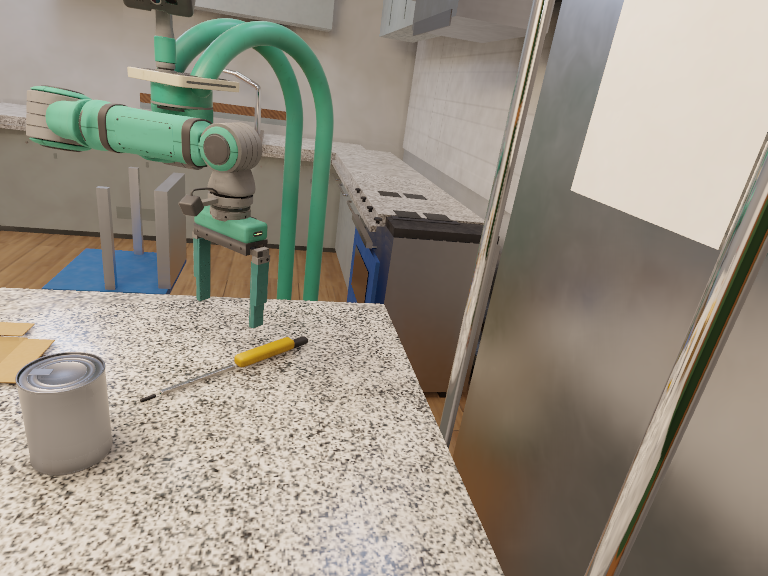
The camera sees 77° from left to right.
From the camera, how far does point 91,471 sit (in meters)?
0.646

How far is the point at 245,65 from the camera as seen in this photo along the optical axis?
432.5cm

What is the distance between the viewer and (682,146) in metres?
0.522

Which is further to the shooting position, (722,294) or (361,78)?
(361,78)

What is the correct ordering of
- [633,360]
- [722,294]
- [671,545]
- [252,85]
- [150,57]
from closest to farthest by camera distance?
1. [722,294]
2. [671,545]
3. [633,360]
4. [252,85]
5. [150,57]

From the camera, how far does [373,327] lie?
1.143 m

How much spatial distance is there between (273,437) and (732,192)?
2.189 feet

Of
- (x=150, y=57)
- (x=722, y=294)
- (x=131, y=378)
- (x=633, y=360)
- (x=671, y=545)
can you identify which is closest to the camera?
(x=722, y=294)

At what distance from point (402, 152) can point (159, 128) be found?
4.336 m

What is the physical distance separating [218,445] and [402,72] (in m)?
4.519

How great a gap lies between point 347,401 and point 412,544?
11.80 inches

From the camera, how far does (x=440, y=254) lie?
86.27 inches

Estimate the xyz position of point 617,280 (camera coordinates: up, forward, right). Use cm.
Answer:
(1.1, 73.5, 35.5)

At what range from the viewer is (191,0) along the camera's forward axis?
1099mm

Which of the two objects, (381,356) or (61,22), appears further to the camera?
(61,22)

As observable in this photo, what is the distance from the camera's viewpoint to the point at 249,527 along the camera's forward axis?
59.9 cm

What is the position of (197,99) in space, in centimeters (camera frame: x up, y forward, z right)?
(47.7, 122.3, -47.2)

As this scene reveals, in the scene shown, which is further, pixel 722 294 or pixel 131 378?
pixel 131 378

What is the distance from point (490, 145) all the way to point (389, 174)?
2.540ft

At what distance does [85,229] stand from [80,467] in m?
3.962

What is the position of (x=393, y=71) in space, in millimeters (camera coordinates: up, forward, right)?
(2051, 4579, 90)

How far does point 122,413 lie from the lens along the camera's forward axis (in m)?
0.757

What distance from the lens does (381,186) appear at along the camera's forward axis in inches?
114.43
